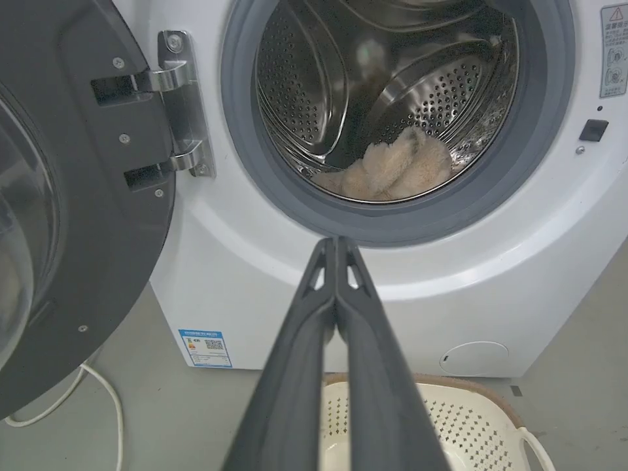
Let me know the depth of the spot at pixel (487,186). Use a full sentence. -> The spot at pixel (487,186) is at a depth of 0.357 m.
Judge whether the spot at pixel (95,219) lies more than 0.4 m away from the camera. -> no
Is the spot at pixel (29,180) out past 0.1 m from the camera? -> yes
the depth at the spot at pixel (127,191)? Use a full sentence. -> The spot at pixel (127,191) sits 0.290 m from the camera.
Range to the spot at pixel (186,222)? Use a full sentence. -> The spot at pixel (186,222) lies at roughly 0.388 m from the camera.
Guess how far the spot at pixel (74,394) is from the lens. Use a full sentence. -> In camera coordinates, the spot at pixel (74,394) has a depth of 0.588 m.
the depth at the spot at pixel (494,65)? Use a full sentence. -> In camera coordinates, the spot at pixel (494,65) has a depth of 0.600 m.
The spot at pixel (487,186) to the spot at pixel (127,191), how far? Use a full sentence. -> A straight line from the spot at pixel (487,186) to the spot at pixel (127,191) would be 0.371 m long.
